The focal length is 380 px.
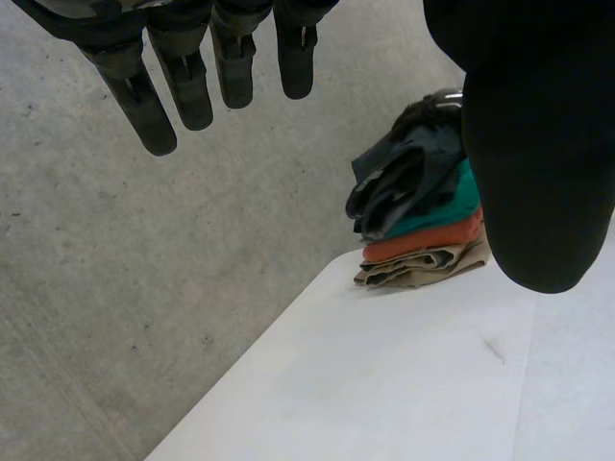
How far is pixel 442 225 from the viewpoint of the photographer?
23.33 inches

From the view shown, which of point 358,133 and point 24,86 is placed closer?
point 24,86

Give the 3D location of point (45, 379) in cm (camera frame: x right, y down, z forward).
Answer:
(-37.9, 21.1, 53.8)

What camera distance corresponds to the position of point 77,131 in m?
0.653

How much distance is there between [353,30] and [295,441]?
4.781ft

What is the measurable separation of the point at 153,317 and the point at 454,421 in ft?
1.704

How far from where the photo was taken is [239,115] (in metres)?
0.932

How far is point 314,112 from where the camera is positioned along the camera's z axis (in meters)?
1.150

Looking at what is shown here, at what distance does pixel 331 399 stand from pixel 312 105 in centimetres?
90.4

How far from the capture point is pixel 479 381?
1.245ft

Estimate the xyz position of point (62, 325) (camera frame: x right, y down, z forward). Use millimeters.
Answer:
(-374, 139, 569)

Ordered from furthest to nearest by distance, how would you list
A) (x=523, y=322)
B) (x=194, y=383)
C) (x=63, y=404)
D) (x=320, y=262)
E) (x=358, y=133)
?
(x=358, y=133) → (x=320, y=262) → (x=194, y=383) → (x=63, y=404) → (x=523, y=322)

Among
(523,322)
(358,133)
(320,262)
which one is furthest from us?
(358,133)

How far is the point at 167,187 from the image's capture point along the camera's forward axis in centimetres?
74.7

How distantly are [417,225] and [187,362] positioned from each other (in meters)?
0.477

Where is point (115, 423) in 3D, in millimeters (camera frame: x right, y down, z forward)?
(-302, 297, 586)

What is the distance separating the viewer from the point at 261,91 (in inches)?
39.66

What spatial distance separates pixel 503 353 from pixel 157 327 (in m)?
0.548

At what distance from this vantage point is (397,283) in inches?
25.97

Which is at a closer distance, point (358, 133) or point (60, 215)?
point (60, 215)

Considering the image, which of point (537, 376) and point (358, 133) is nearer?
point (537, 376)

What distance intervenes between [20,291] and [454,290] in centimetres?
63.5

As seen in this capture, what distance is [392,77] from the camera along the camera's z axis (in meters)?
1.599
